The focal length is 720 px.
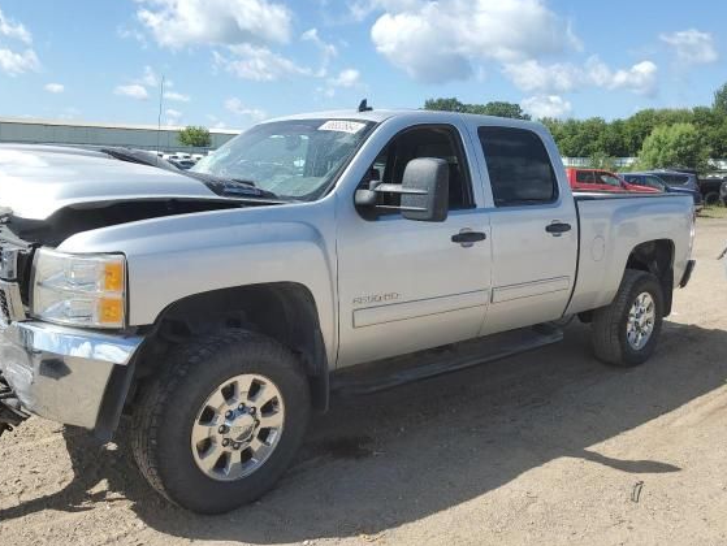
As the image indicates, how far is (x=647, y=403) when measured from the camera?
206 inches

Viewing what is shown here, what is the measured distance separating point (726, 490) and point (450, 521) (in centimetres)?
159

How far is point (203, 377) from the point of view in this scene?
3219 mm

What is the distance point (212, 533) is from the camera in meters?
3.28

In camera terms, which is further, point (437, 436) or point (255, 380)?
point (437, 436)

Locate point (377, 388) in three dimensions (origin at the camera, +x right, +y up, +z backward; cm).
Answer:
(8, -65, -407)

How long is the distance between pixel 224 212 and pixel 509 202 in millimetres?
2129

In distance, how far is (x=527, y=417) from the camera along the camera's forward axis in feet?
16.0

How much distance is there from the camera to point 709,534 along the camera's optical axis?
11.2ft

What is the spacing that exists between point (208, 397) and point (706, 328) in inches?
245

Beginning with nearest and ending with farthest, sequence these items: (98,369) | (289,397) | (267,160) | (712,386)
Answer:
(98,369) < (289,397) < (267,160) < (712,386)

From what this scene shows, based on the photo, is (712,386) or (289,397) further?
(712,386)

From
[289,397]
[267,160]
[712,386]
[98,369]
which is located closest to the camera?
[98,369]

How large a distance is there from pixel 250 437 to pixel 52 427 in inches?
63.4

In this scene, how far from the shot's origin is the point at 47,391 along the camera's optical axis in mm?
3028

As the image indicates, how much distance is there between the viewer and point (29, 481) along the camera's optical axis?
369 centimetres

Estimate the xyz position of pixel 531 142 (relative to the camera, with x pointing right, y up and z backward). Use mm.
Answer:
(1192, 929, -5158)

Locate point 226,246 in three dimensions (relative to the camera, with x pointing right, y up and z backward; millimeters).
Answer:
(-627, 122, -3307)

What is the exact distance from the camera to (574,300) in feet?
17.8

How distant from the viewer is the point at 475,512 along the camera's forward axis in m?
3.55

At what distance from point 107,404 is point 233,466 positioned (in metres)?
0.73

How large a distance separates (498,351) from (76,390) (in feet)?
9.58

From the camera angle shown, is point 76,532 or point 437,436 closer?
point 76,532
